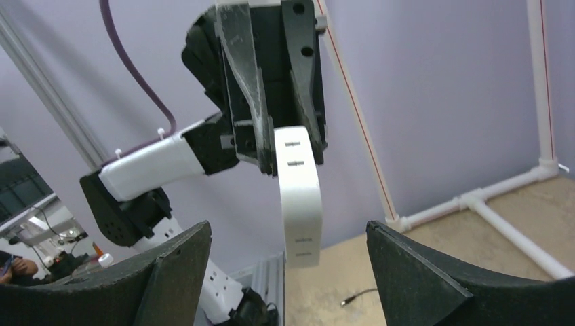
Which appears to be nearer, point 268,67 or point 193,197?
point 268,67

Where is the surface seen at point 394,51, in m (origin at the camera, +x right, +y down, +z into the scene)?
(0.224, -0.256, 0.648)

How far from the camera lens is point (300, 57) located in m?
0.186

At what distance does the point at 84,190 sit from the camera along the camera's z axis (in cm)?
42.0

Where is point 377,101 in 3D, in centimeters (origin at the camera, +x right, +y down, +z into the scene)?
(19.7, -15.4, 68.9)

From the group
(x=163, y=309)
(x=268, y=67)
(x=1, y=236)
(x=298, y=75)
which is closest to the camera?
(x=163, y=309)

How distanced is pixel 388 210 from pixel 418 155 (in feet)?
0.538

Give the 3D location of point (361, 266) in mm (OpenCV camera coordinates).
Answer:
(160, 230, 682)

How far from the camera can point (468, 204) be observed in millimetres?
694

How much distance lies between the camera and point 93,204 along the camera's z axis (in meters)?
0.426

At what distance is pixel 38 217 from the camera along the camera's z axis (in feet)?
3.572

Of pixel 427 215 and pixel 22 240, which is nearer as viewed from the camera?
pixel 427 215

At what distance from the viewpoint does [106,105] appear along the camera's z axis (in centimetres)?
67.5

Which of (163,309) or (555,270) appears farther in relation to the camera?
(555,270)

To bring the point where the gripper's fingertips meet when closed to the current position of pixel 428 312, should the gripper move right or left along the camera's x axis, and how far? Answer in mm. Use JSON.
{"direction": "right", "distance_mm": 36}

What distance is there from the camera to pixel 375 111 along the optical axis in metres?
0.698

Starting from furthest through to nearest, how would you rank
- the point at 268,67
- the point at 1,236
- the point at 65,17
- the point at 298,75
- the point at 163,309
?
the point at 1,236
the point at 65,17
the point at 268,67
the point at 298,75
the point at 163,309

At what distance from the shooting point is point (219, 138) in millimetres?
348

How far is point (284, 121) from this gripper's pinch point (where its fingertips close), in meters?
0.083

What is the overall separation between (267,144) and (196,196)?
0.666 metres

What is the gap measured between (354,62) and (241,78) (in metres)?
0.540

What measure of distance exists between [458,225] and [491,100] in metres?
0.307

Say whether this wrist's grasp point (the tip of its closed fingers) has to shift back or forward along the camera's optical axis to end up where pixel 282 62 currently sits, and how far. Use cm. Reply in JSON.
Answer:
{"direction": "forward", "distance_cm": 5.5}

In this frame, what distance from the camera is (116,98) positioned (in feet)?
2.198

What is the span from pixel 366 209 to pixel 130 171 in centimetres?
59.4

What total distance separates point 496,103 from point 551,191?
231mm

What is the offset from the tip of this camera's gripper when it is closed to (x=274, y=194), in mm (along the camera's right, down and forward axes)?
(-46, 46, 627)
